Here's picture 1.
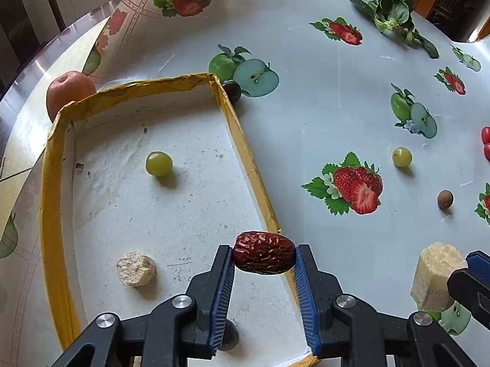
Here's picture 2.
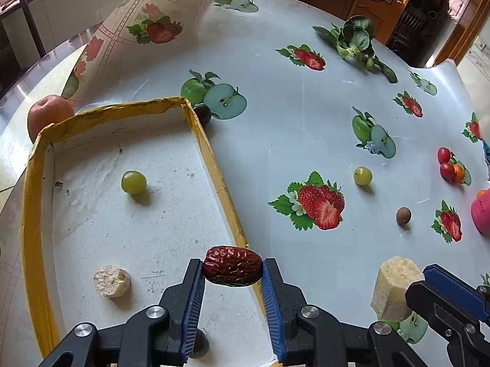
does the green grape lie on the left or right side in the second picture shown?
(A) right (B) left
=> B
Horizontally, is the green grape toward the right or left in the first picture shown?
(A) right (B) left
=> B
